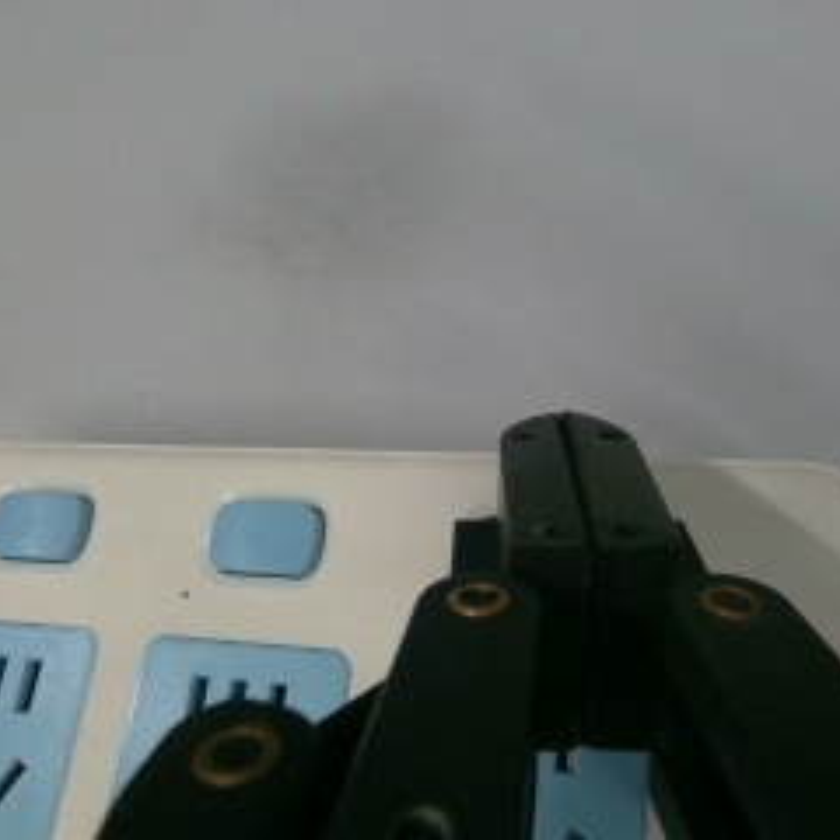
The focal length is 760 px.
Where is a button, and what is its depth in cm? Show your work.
Position in the image: (267, 533)
Endpoints: (267, 502), (267, 575)
Apparent span = 575 − 502 = 73 px
Actual span ≈ 1.2 cm
Distance from the camera = focal length × actual span / apparent span = 760 × 1.2 / 73 = 12.5 cm
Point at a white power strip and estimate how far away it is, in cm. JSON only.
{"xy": [789, 523], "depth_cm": 10.5}
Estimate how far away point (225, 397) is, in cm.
16.4
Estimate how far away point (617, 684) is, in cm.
7.6
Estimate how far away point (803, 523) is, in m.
0.105
